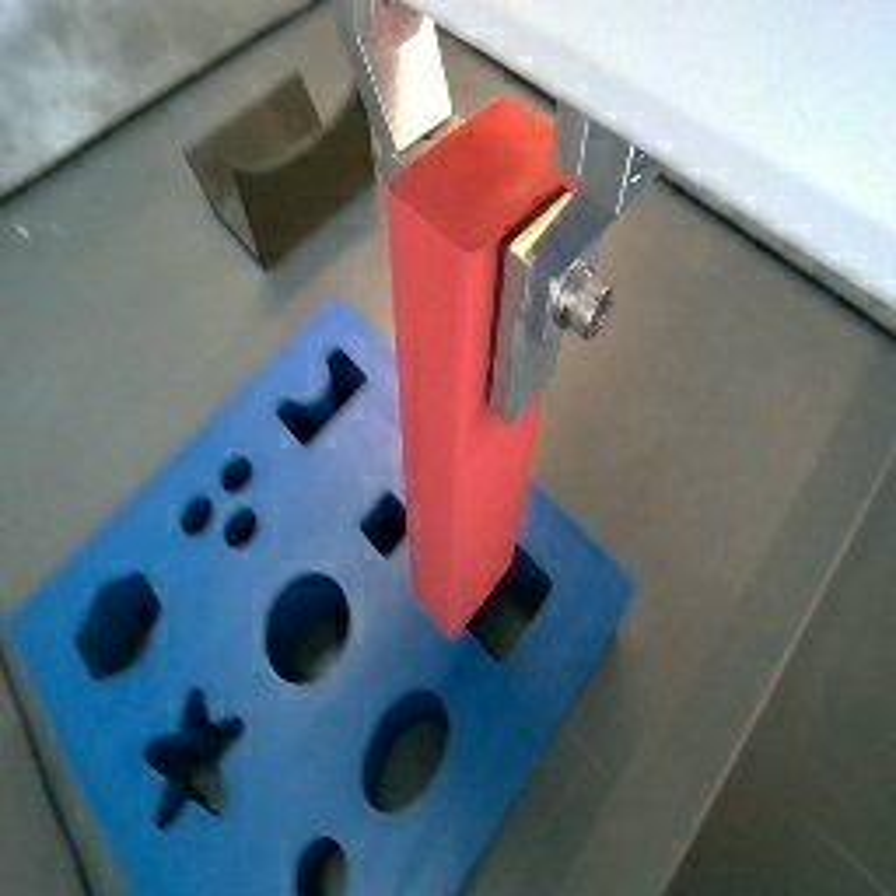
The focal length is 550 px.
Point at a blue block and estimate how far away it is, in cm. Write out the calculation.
Location: (239, 684)
Edge pixels: (129, 500), (480, 851)
Apparent span = √((480 − 129)² + (851 − 500)²) = 496 px
True span ≈ 22.8 cm
Distance from the camera = focal length × true span ÷ apparent span = 550 × 22.8 ÷ 496 = 25.3 cm
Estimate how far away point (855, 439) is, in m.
0.354
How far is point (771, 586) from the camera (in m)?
0.318
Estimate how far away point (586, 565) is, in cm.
27.6
